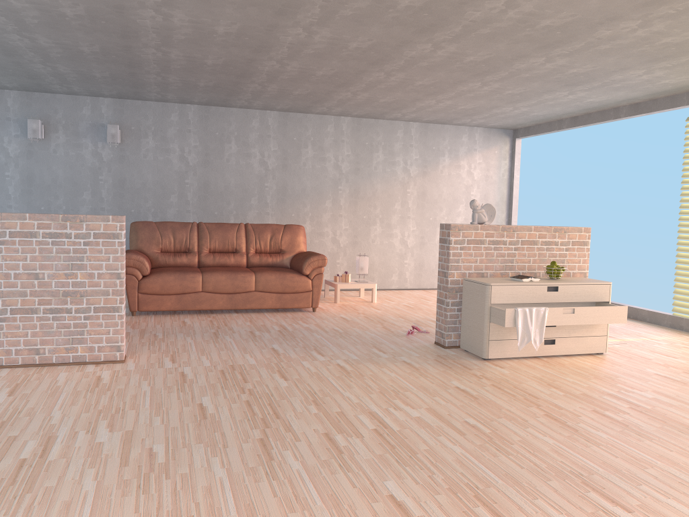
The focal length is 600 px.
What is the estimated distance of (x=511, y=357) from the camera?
4.81 m

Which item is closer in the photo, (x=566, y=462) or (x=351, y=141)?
(x=566, y=462)

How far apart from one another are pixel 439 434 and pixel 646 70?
4.08 m

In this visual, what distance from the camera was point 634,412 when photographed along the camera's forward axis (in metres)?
3.52

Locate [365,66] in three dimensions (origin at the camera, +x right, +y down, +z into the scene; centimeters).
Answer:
(20, -177, 551)

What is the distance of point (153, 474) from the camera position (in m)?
2.52

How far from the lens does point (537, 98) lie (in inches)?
265

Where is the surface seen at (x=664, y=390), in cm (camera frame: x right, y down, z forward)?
(214, 89, 400)

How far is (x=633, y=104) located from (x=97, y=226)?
5938mm

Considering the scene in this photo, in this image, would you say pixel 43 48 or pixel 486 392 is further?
pixel 43 48

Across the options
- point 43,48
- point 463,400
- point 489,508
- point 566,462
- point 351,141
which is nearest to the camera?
point 489,508

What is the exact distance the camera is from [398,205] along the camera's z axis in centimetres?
875

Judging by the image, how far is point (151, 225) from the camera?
6.86 meters

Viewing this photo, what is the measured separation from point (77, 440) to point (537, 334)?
3228 mm

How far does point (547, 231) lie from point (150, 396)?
357 centimetres

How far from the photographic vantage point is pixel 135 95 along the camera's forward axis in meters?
7.24

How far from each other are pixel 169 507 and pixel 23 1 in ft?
11.5

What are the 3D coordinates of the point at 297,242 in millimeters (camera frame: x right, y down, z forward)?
(-580, -193, 7290)

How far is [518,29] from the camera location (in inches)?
168

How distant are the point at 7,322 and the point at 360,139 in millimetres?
5535

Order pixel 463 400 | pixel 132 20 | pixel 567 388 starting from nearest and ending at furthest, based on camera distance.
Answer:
pixel 463 400
pixel 567 388
pixel 132 20

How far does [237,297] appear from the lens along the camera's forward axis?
6.42 meters
